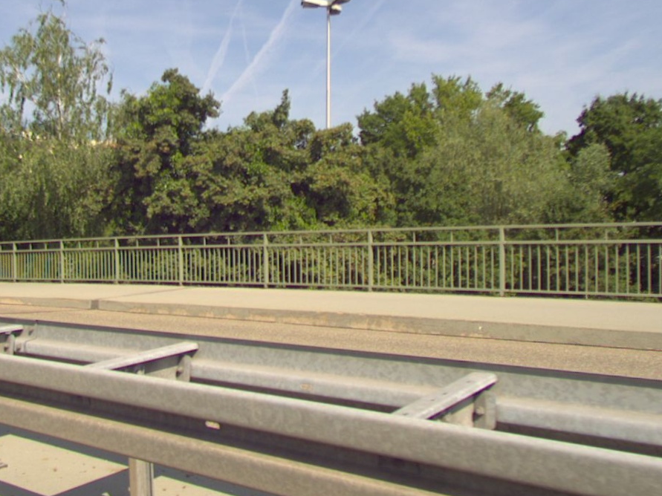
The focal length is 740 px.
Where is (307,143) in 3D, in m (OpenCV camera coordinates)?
(-0.64, -2.58, 19.01)

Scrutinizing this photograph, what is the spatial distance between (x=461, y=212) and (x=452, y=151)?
14.3 meters

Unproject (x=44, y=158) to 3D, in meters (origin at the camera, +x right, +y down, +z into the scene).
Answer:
(-7.87, -2.41, 19.41)

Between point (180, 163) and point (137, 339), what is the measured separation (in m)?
8.59

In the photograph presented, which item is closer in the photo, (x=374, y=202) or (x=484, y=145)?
(x=374, y=202)

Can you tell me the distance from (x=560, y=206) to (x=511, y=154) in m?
4.14

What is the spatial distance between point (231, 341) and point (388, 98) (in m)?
50.1

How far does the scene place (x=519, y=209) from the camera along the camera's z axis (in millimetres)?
38196

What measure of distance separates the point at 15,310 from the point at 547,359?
1087 cm

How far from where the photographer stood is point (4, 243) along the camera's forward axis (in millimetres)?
25543

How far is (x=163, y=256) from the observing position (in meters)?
18.7

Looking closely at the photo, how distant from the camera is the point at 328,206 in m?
18.4

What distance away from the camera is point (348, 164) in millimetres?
18863

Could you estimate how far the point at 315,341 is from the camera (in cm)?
990

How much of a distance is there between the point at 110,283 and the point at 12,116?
5.81m

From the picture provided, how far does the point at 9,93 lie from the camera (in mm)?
19530

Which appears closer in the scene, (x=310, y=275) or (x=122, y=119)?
(x=310, y=275)

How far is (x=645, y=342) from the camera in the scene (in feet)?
31.4

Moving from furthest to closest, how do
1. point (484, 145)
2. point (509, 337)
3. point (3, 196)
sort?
point (484, 145), point (3, 196), point (509, 337)

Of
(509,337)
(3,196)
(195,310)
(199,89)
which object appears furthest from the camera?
(3,196)

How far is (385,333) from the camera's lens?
431 inches

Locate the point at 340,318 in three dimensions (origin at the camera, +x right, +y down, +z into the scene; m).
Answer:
(0.12, 1.05, 11.65)
